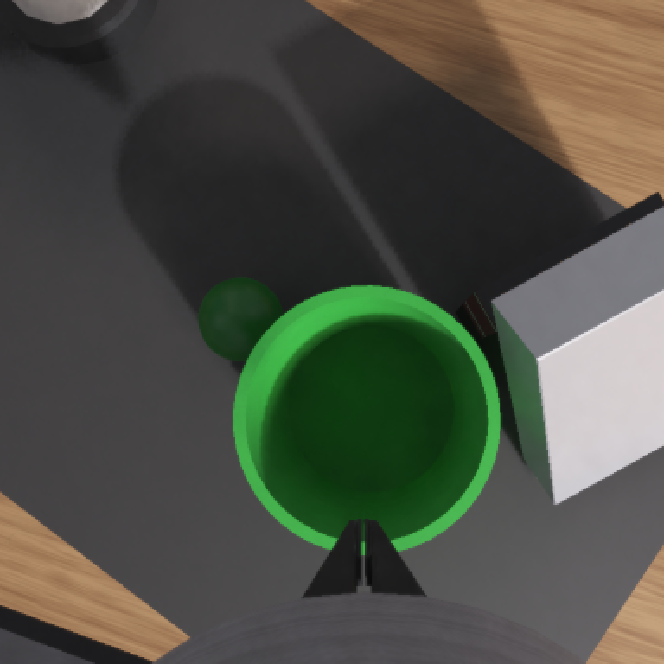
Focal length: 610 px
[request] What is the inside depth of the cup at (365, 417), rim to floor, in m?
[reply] 0.09
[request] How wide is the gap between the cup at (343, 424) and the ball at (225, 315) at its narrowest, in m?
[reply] 0.01
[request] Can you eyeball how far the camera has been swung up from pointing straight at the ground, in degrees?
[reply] 7
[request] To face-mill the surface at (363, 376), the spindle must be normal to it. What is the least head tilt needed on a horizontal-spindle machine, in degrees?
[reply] 90
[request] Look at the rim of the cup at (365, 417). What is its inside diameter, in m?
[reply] 0.09
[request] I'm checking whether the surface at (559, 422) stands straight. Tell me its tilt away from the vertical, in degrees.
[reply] 33
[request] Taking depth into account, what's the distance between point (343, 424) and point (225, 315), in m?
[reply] 0.08
